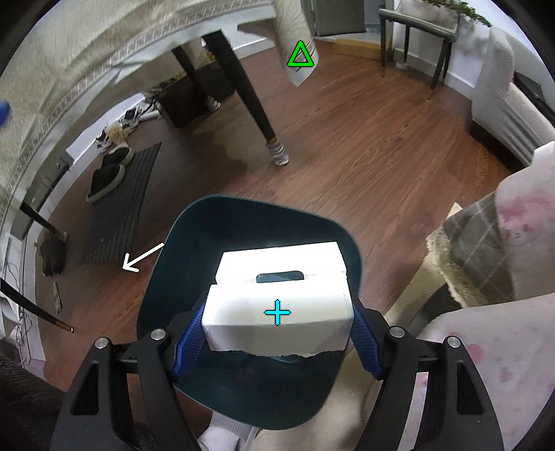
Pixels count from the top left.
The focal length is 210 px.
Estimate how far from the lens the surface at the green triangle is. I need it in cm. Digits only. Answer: 27.1
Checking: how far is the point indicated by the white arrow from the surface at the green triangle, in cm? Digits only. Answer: 75.1
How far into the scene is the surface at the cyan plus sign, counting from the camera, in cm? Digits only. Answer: 9.4
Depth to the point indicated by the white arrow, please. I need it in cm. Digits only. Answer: 56.9
